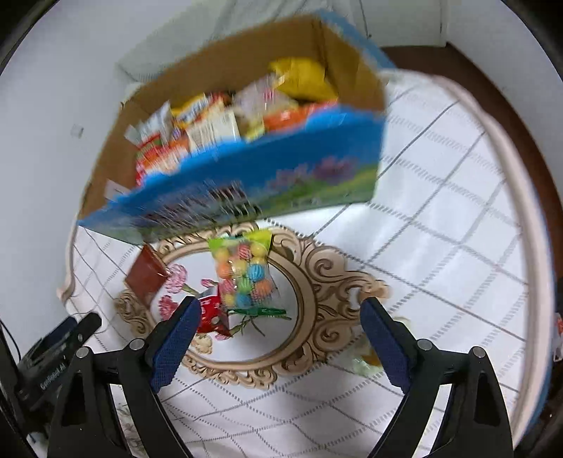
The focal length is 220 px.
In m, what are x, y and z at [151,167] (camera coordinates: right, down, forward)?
(-0.168, -0.093, 0.236)

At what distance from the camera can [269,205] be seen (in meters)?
0.202

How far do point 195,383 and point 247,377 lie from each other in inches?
3.84

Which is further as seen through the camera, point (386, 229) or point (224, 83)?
point (224, 83)

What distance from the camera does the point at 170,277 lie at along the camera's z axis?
26.6cm

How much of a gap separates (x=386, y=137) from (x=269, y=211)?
0.524 feet

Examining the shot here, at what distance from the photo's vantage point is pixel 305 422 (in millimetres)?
197

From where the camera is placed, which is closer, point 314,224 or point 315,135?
point 315,135

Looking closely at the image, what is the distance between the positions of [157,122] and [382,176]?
0.337 m

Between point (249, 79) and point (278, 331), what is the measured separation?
0.368 meters

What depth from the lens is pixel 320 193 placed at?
0.611 ft

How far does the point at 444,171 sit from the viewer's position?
18.1 centimetres

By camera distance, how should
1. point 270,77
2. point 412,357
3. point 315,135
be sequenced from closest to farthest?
point 412,357
point 315,135
point 270,77

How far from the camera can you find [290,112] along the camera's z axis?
0.703ft

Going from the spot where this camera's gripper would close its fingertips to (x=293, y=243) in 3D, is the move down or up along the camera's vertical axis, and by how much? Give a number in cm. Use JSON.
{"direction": "up", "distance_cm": 3.1}

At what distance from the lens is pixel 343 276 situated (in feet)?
0.678

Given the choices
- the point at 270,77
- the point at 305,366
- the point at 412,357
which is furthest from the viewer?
the point at 270,77

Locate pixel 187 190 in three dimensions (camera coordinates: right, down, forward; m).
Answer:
(-0.074, -0.038, 0.160)

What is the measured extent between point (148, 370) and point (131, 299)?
0.982ft

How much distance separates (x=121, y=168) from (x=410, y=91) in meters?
0.447

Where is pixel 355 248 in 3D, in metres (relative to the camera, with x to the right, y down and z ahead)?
(0.074, 0.010, 0.206)

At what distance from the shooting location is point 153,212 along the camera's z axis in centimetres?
18.9

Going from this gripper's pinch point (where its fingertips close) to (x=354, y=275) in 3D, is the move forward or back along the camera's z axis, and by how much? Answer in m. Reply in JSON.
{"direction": "forward", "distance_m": 0.074}

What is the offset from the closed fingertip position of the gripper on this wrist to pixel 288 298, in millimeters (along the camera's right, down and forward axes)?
(7, 25, 89)

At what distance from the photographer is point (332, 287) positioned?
209 mm

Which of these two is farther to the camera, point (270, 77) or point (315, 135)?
point (270, 77)

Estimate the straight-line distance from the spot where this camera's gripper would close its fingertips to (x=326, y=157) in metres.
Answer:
0.095
